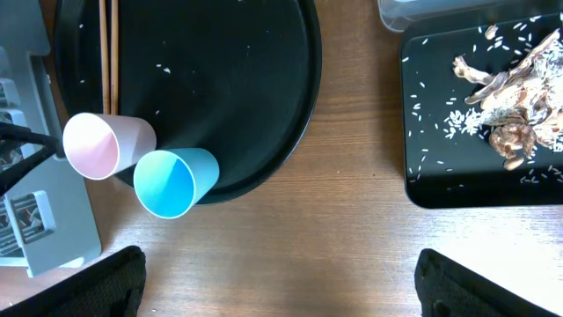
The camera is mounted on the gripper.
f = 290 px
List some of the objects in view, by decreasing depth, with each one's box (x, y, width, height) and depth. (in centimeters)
- gray dish rack: [0, 0, 101, 276], 39.6 cm
- wooden chopstick: [99, 0, 11, 114], 38.3 cm
- wooden chopstick: [111, 0, 8, 115], 37.2 cm
- light blue cup: [134, 149, 85, 70], 35.3 cm
- round black tray: [54, 0, 268, 204], 35.3 cm
- pink cup: [62, 113, 95, 68], 34.6 cm
- black rectangular tray: [399, 1, 164, 208], 31.5 cm

